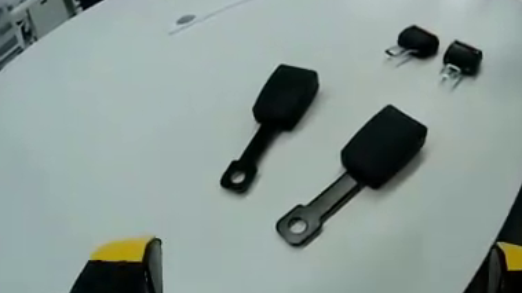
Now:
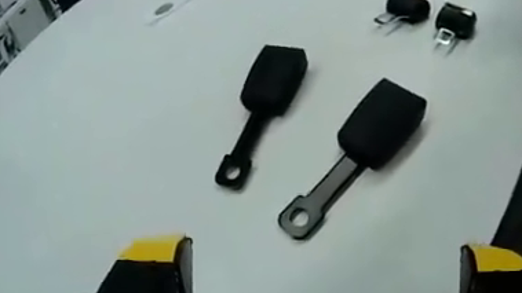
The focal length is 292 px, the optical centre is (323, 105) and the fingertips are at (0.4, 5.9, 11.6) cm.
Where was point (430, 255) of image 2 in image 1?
[427, 271]
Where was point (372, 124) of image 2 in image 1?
[374, 146]
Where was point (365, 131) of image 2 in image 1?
[367, 152]
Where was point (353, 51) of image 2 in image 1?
[363, 78]
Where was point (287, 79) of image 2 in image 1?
[298, 97]
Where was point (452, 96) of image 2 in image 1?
[453, 127]
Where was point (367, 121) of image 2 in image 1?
[369, 143]
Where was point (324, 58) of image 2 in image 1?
[335, 82]
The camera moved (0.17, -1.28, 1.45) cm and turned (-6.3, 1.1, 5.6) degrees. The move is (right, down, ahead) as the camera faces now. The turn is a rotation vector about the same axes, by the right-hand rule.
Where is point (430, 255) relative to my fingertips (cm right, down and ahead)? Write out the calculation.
Match in image 1: (427, 271)
Lens distortion: too large to triangulate
Depth ≈ 18.1 cm
Right of the camera ≈ 7.7 cm
Down from the camera ≈ 10.8 cm
Offset = (right, down, depth) - fingertips = (7.7, 10.8, 18.1) - (0.4, 5.9, 11.6) = (7.3, 4.9, 6.5) cm
If I closed now, would that point be between the fingertips? no
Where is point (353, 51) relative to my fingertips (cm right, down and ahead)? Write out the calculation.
Match in image 1: (363, 78)
Lens distortion: small
With the camera's turn undone = (363, 78) rotated by (6.3, -1.1, -5.6) degrees = (353, 42)
Disparity in y = 42 - 51 = -9 px, too small to triangulate
Depth ≈ 32.7 cm
Right of the camera ≈ 3.4 cm
Down from the camera ≈ -6.2 cm
Offset = (right, down, depth) - fingertips = (3.4, -6.2, 32.7) - (0.4, 5.9, 11.6) = (3.0, -12.1, 21.1) cm
If I closed now, would that point be between the fingertips? no
